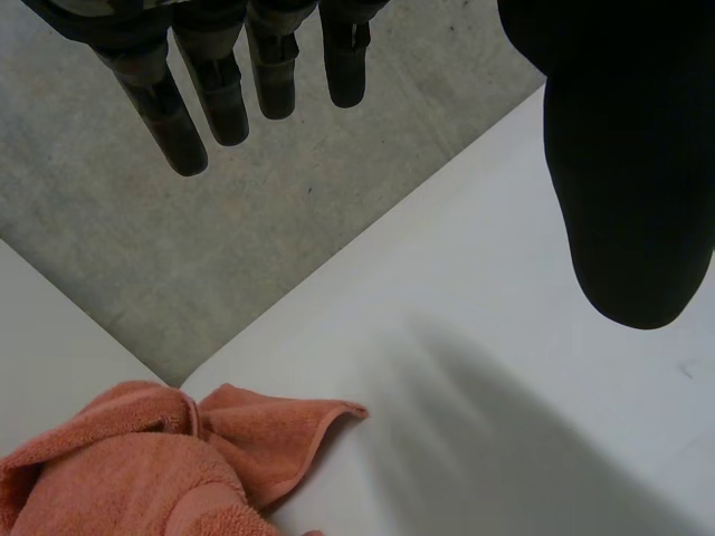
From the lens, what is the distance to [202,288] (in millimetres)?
656

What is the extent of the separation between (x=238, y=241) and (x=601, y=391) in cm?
54.0

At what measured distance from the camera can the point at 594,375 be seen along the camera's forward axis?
0.706 ft

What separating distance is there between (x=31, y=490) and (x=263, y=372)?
218mm

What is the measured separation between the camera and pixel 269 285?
2.218 ft

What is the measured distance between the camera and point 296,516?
0.875ft

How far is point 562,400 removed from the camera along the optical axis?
216mm

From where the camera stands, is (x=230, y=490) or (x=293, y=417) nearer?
(x=230, y=490)

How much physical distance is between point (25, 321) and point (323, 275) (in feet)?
1.216

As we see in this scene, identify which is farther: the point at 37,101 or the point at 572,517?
the point at 37,101

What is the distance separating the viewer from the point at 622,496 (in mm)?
168

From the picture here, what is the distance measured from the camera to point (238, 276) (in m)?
0.663

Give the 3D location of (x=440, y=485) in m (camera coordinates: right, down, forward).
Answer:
(0.042, 0.109, 0.222)

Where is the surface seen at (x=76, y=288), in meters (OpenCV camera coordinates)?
(-0.400, 0.024, 0.618)

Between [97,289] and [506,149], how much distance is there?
1.945 feet

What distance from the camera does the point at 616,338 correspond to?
0.224 metres

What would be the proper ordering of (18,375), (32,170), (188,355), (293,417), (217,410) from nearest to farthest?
(293,417) → (217,410) → (18,375) → (32,170) → (188,355)

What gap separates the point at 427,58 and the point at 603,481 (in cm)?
61.0

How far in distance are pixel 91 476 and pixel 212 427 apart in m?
0.086

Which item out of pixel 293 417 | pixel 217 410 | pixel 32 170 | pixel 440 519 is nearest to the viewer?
pixel 440 519

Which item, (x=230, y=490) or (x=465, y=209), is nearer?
(x=230, y=490)

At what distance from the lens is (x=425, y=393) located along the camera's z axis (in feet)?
0.930

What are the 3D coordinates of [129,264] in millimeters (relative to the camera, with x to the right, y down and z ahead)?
(-329, -11, 625)
